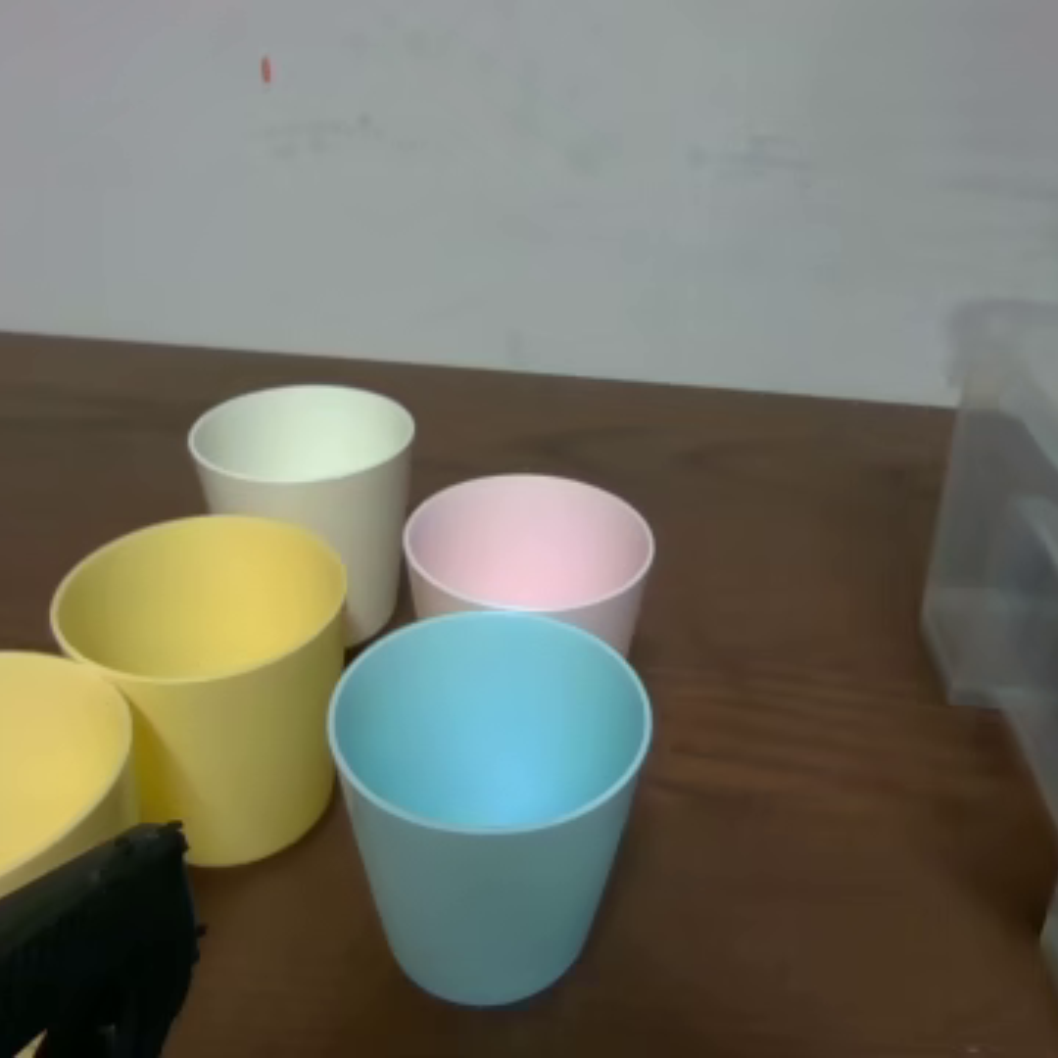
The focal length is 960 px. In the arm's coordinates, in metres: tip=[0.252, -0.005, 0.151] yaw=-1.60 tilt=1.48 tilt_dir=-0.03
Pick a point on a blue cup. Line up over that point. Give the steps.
Blue cup: pixel (489, 709)
Spot straight below the gripper: below the image
Error right in the image ≈ -0.028 m
Error up in the image ≈ 0.142 m
Image right, in the arm's axes = (cos(yaw), sin(yaw)) = (cos(-1.60), sin(-1.60)) = (-0.029, -1.000)
Image up, in the arm's axes = (-sin(yaw), cos(yaw)) = (1.000, -0.029)
Move = error right × image right + error up × image up = -0.028 × (-0.029, -1.000) + 0.142 × (1.000, -0.029) = (0.143, 0.024) m
Target = tip + move = (0.252, -0.005) + (0.143, 0.024) = (0.395, 0.019) m
Distance to move = √(0.143² + 0.024²) = 0.145 m
Lined up before the move (within 0.02 m)? 0.145 ≥ 0.02, so no
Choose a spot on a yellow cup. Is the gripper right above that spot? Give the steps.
Yellow cup: pixel (195, 606)
Spot straight below the gripper: below the image
Error right in the image ≈ -0.124 m
Error up in the image ≈ 0.175 m
Image right, in the arm's axes = (cos(yaw), sin(yaw)) = (cos(-1.60), sin(-1.60)) = (-0.029, -1.000)
Image up, in the arm's axes = (-sin(yaw), cos(yaw)) = (1.000, -0.029)
Move = error right × image right + error up × image up = -0.124 × (-0.029, -1.000) + 0.175 × (1.000, -0.029) = (0.179, 0.119) m
Target = tip + move = (0.252, -0.005) + (0.179, 0.119) = (0.431, 0.114) m
Distance to move = √(0.179² + 0.119²) = 0.215 m
Lined up (within 0.02 m)? 0.215 ≥ 0.02, so no
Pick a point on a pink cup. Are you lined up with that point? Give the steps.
Pink cup: pixel (521, 542)
Spot straight below the gripper: below the image
Error right in the image ≈ -0.027 m
Error up in the image ≈ 0.220 m
Image right, in the arm's axes = (cos(yaw), sin(yaw)) = (cos(-1.60), sin(-1.60)) = (-0.029, -1.000)
Image up, in the arm's axes = (-sin(yaw), cos(yaw)) = (1.000, -0.029)
Move = error right × image right + error up × image up = -0.027 × (-0.029, -1.000) + 0.220 × (1.000, -0.029) = (0.221, 0.021) m
Target = tip + move = (0.252, -0.005) + (0.221, 0.021) = (0.473, 0.016) m
Distance to move = √(0.221² + 0.021²) = 0.222 m
Lined up (within 0.02 m)? 0.222 ≥ 0.02, so no
